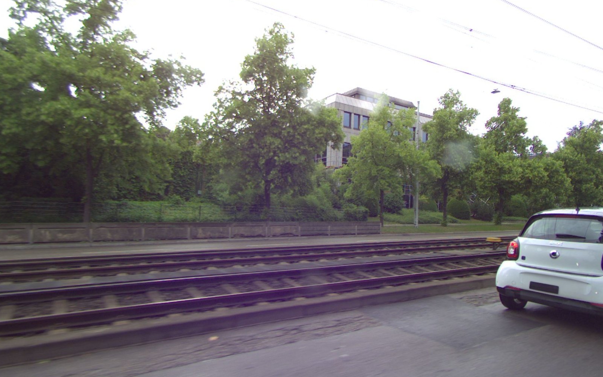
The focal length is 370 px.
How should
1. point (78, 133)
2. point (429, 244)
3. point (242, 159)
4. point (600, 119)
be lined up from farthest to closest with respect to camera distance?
point (600, 119) → point (242, 159) → point (78, 133) → point (429, 244)

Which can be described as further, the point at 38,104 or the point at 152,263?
the point at 38,104

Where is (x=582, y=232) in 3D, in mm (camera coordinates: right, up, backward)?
(3061, -462, -4145)

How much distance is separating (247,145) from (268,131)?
1499 millimetres

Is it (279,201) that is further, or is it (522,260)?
(279,201)

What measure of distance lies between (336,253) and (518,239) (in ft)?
21.3

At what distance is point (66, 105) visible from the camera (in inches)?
545

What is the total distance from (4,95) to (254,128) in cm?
1158

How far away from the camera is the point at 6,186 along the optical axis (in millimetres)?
20055

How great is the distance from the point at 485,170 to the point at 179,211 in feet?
89.0

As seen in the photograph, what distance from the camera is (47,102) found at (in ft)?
45.2

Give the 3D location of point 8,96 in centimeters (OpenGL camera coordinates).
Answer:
(-1254, 379, -1541)

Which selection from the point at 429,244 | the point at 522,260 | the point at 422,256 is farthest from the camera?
the point at 429,244

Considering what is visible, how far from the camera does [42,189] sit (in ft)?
76.9

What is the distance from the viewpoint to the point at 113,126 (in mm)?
14427

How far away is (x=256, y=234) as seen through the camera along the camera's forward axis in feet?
64.1

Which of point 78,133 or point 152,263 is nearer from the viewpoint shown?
point 152,263

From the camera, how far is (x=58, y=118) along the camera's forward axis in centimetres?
1465

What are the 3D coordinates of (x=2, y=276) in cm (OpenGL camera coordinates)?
(-556, -157, -656)

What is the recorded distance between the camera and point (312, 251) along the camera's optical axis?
407 inches

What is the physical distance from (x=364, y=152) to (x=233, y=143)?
980 centimetres

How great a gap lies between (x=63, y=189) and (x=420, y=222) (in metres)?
25.8

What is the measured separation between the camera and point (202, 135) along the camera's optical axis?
2105cm
